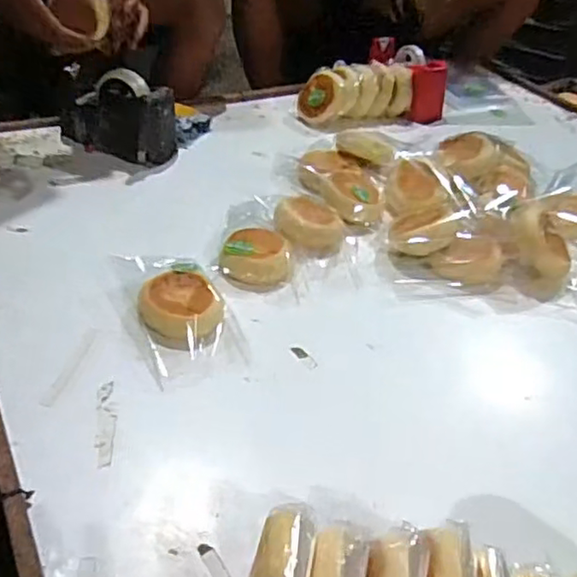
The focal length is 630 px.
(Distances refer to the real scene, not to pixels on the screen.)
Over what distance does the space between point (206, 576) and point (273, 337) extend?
0.279 m

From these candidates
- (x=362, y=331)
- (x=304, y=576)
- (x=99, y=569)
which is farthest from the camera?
(x=362, y=331)

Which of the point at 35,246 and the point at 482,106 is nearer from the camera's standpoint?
the point at 35,246

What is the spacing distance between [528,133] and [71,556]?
3.671 ft

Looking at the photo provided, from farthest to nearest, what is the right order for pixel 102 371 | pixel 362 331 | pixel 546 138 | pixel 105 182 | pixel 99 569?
pixel 546 138, pixel 105 182, pixel 362 331, pixel 102 371, pixel 99 569

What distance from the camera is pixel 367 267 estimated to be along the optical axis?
0.835 metres

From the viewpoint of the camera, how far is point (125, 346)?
67.9 cm

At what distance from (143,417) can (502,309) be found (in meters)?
0.467

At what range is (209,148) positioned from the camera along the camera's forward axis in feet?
3.500

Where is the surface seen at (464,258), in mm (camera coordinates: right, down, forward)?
(232, -39, 844)

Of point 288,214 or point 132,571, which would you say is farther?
point 288,214

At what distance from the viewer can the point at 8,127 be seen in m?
1.082

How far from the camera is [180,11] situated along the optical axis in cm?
118.5

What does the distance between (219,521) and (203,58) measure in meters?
0.965

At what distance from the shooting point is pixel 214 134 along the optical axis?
1.122 m

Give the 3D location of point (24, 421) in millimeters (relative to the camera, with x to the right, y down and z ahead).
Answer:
(-253, 128, 590)

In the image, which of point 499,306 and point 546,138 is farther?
point 546,138

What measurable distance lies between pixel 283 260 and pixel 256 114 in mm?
517

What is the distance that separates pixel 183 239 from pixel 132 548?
1.405 ft

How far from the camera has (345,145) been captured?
103.9 centimetres

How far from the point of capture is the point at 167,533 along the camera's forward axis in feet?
1.728

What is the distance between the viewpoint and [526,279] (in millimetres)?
848

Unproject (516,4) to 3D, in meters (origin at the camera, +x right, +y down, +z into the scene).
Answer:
(0.568, -0.707, 1.613)
